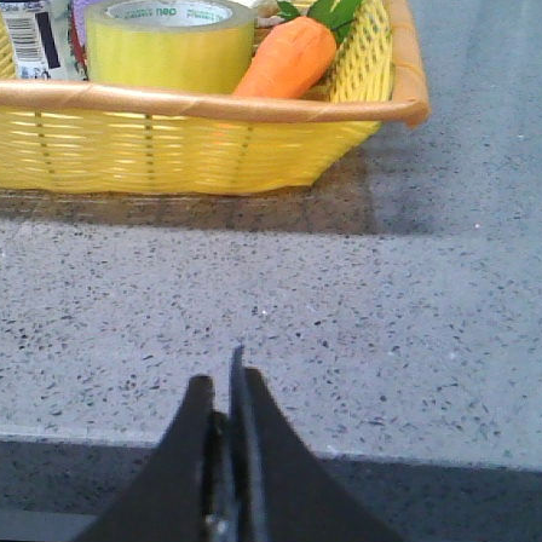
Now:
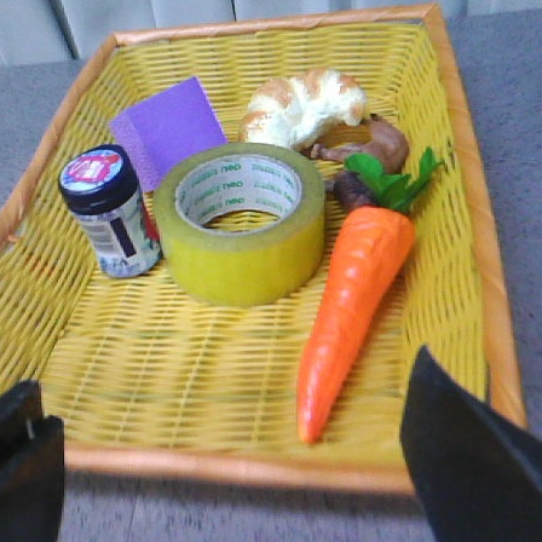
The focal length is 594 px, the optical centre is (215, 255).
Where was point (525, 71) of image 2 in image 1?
[444, 22]
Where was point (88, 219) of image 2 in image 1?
[14, 8]
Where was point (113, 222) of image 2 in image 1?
[39, 15]
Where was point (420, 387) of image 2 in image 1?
on the gripper
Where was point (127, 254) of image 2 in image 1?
[50, 65]
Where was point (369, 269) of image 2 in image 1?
[291, 52]
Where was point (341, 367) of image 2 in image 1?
hidden
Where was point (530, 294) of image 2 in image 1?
[442, 121]
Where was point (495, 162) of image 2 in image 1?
hidden
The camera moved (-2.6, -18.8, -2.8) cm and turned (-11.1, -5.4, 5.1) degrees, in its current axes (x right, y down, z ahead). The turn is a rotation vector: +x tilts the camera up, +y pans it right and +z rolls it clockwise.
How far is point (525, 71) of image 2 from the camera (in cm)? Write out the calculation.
Same point in image 1: (444, 22)
Lens distortion: small
Without the rotation = (444, 22) rotated by (11.1, 5.4, -5.1) degrees = (510, -164)
Parallax in y = -164 - 71 = -235 px
Pixels from centre = -164 - 255 = -419 px
Depth = (focal length * move down - pixels from centre * move ahead) / parallax = (594 * (-18.8) - (-419) * (-2.8)) / (-235) = (-11167.2 - 1173.2) / (-235) = -12340.4 / (-235) = 52.5 cm
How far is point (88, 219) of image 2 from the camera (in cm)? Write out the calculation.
Same point in image 1: (14, 8)
Lens distortion: small
Without the rotation = (14, 8) rotated by (11.1, 5.4, -5.1) degrees = (30, -111)
Parallax in y = -111 - 219 = -330 px
Pixels from centre = -111 - 255 = -366 px
Depth = (focal length * move down - pixels from centre * move ahead) / parallax = (594 * (-18.8) - (-366) * (-2.8)) / (-330) = (-11167.2 - 1024.8) / (-330) = -12192 / (-330) = 36.9 cm
